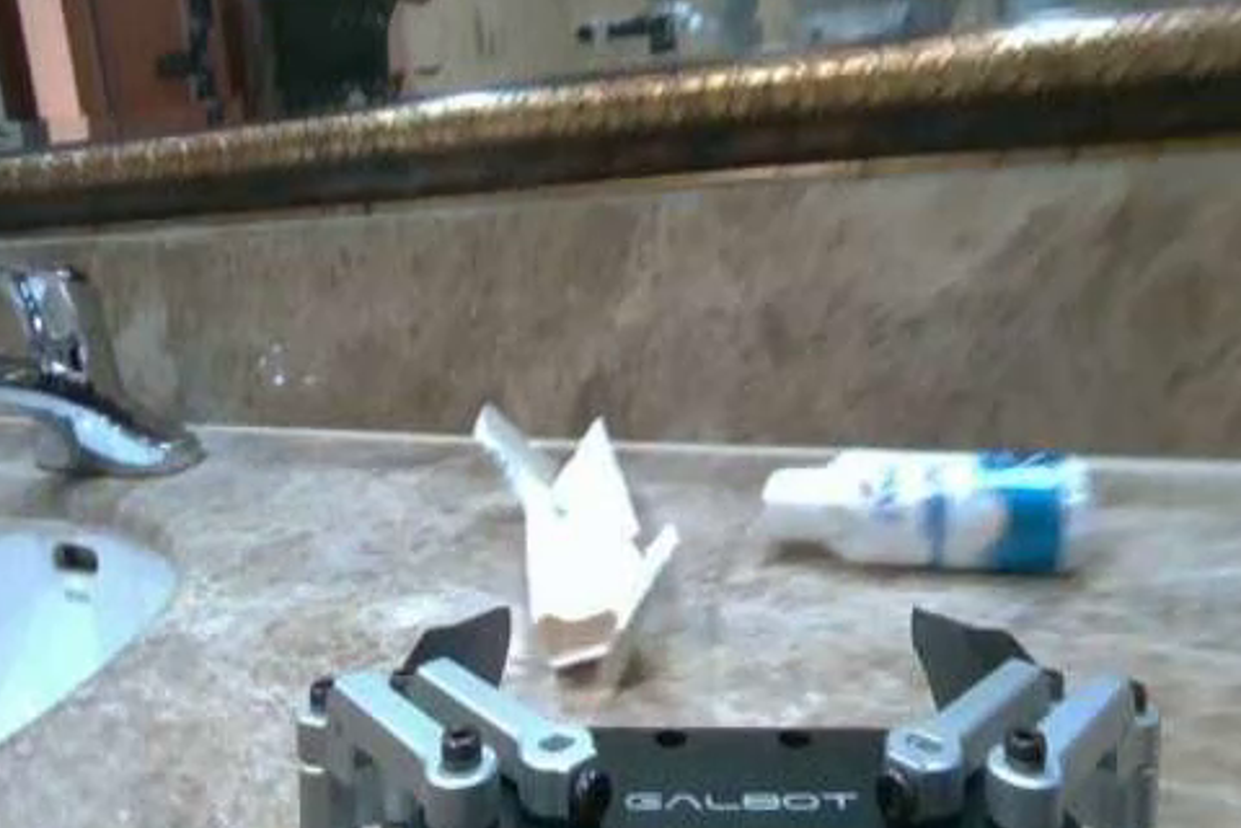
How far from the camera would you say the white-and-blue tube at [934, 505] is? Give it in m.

~0.371 metres

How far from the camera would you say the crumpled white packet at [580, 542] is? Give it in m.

~0.368 metres

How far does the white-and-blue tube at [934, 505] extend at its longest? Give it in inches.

~5.5 inches

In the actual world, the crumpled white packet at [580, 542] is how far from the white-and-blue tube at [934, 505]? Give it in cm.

~15.6 centimetres

